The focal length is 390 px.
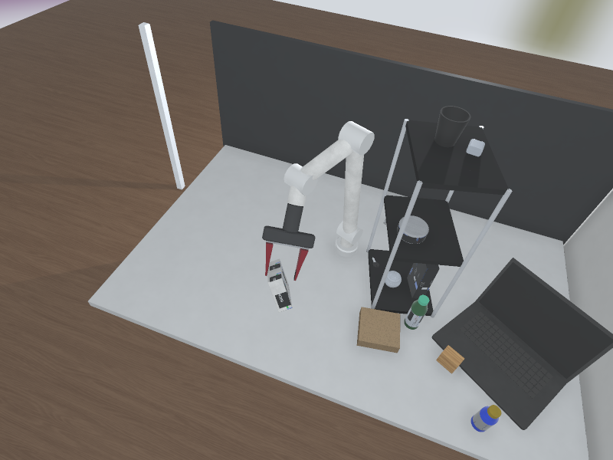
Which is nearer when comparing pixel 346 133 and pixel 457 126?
pixel 457 126

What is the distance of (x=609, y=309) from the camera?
116.3 centimetres

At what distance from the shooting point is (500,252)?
148.5 centimetres

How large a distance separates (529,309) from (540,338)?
0.300 ft

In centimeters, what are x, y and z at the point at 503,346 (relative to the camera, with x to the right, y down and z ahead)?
(61.2, 36.3, 120.7)

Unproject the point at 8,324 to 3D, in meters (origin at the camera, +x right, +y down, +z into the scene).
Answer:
(-1.447, 0.459, 1.887)

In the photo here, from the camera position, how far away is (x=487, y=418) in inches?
39.15

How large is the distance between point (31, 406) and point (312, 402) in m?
1.198

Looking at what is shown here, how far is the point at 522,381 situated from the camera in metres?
1.137

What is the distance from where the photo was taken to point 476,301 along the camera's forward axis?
1309 millimetres

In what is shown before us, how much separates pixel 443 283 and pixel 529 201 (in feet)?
1.584

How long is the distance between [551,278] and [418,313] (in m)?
0.613

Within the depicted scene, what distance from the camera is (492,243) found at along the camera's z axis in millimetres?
1515

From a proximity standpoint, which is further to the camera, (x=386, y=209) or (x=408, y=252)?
(x=386, y=209)

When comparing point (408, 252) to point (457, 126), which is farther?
point (408, 252)

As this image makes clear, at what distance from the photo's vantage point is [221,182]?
64.75 inches

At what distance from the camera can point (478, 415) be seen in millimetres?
1026
